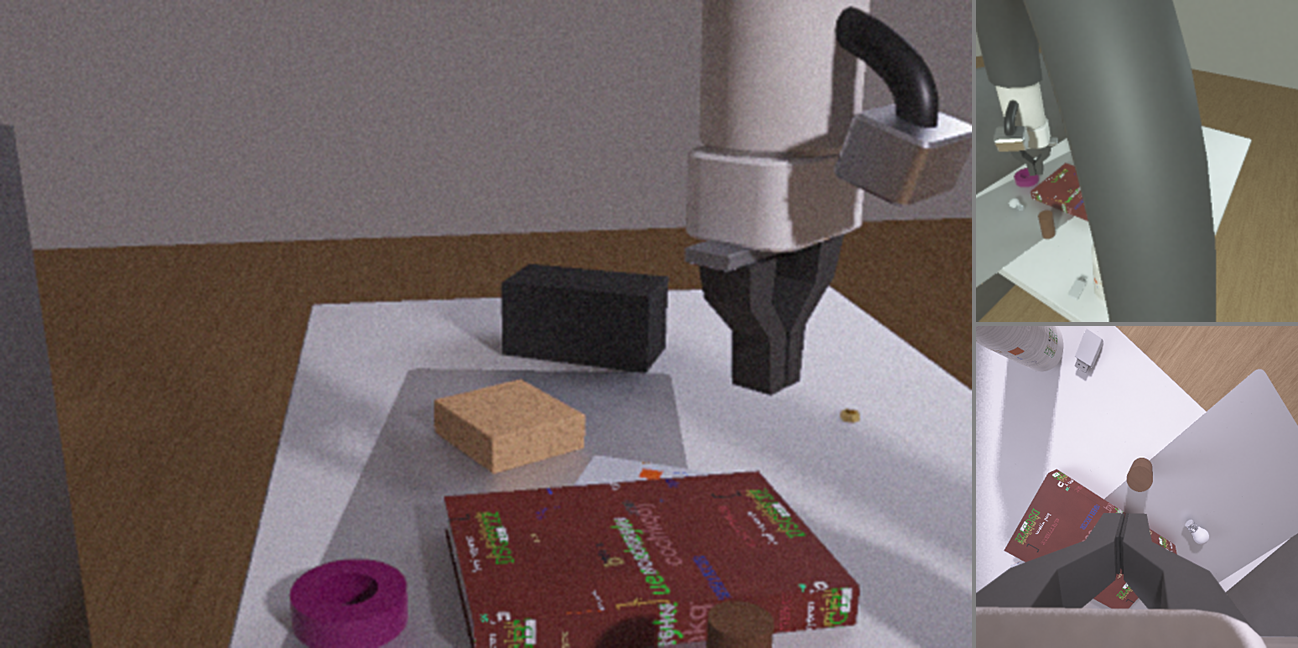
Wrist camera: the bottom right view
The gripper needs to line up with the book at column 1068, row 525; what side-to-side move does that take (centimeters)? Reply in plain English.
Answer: Centering the tool tip on the book at column 1068, row 525 calls for a sideways translation of 10 cm left.
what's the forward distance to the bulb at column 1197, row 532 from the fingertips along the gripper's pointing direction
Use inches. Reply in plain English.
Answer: Ignoring sideways offset, the bulb at column 1197, row 532 is ahead of the fingertips along the approach axis by 6 in.
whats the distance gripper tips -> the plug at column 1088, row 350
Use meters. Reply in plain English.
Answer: From the end effector fingertips to the plug at column 1088, row 350 it is 0.22 m.
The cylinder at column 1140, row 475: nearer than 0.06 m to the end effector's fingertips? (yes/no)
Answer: no
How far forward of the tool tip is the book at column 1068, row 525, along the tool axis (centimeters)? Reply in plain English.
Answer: Along where the gripper points, the separation between its tips and the book at column 1068, row 525 is 15 cm.
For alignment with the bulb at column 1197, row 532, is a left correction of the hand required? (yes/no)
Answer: no
